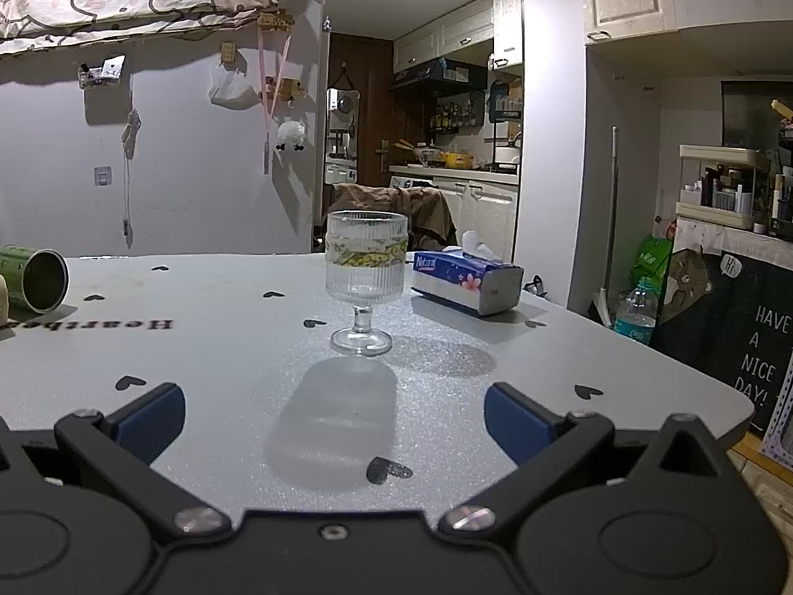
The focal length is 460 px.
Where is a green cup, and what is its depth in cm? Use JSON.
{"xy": [35, 276], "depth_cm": 46.2}
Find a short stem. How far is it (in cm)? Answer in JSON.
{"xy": [360, 324], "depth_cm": 45.1}
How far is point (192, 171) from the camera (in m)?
1.319
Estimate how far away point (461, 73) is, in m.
2.907
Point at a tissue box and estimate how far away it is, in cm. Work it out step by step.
Pixel: (482, 287)
Endpoints: (459, 307), (472, 256)
Size in the image = √((472 - 459)² + (307 - 256)²) = 53 px
True size ≈ 6.2 cm
Depth = focal length · true size / size in the image = 460 · 6.2 / 53 = 53.8 cm
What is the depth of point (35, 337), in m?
0.392
